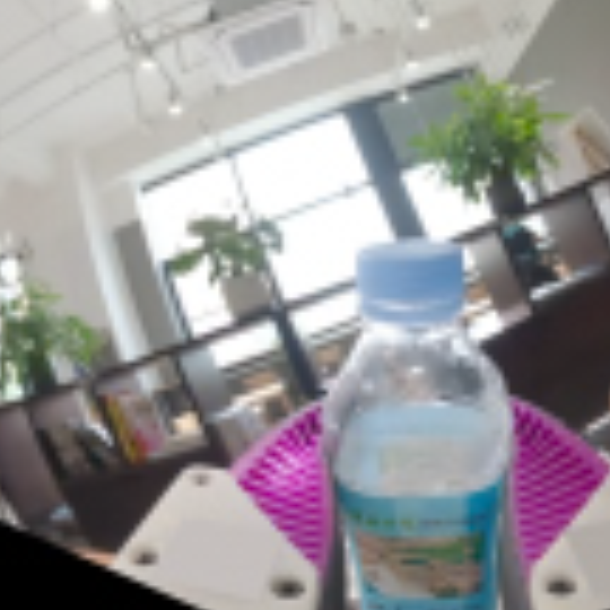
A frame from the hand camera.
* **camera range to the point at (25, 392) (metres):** 1.735
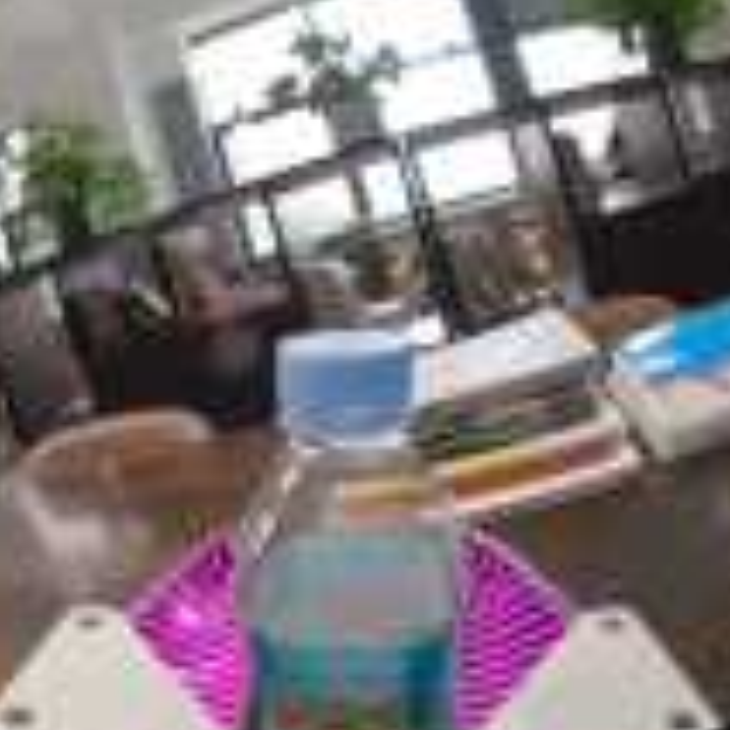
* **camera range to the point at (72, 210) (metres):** 1.728
